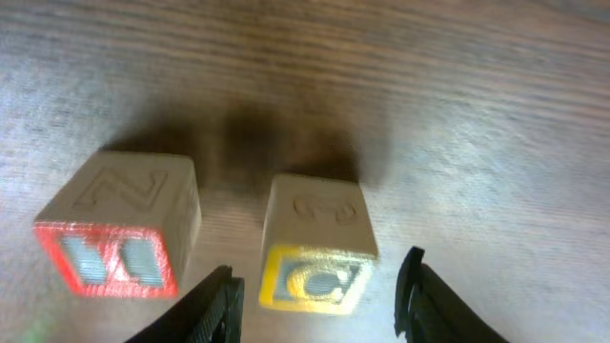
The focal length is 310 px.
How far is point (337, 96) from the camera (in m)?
0.087
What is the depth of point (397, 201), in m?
0.111
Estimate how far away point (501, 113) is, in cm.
9.1
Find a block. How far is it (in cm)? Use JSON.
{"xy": [117, 223], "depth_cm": 7.2}
